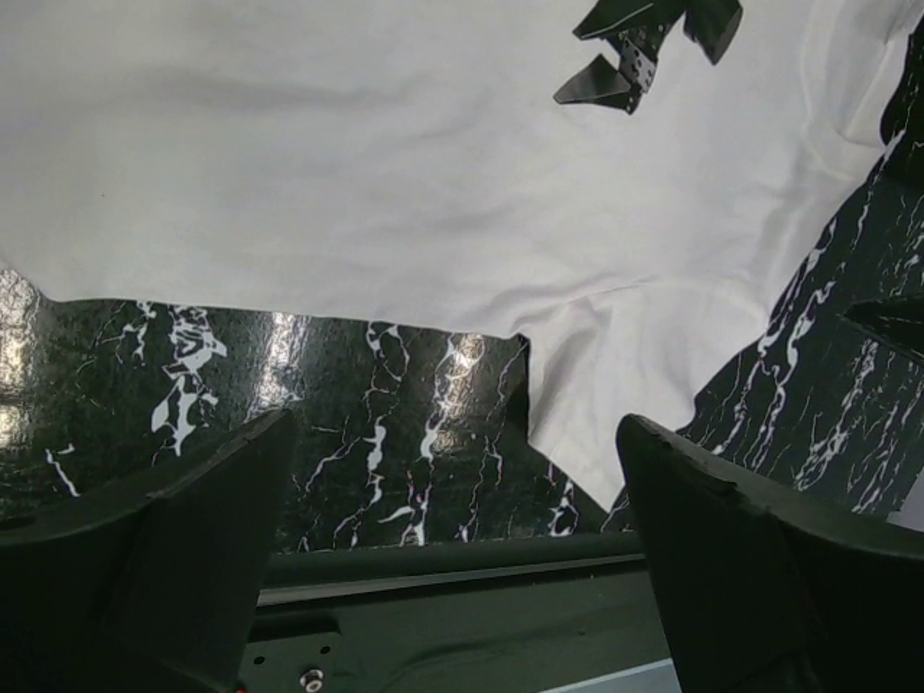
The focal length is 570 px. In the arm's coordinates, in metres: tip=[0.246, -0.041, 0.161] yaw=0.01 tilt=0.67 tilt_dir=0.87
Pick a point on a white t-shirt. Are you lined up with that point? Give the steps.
White t-shirt: pixel (367, 159)
Spot straight below the gripper: (315, 287)
Gap right in the picture ≈ 0.029 m
Gap up in the picture ≈ 0.060 m
Picture right, in the arm's axes = (cos(yaw), sin(yaw)) = (cos(0.01), sin(0.01)) = (1.000, 0.010)
Picture up, in the arm's axes = (-sin(yaw), cos(yaw)) = (-0.010, 1.000)
Move = gap right × picture right + gap up × picture up = 0.029 × (1.000, 0.010) + 0.060 × (-0.010, 1.000) = (0.028, 0.060) m
Target = tip + move = (0.246, -0.041) + (0.028, 0.060) = (0.274, 0.019) m
Distance to move = √(0.028² + 0.060²) = 0.066 m
Lined up (within 0.02 m)? 0.066 ≥ 0.02, so no
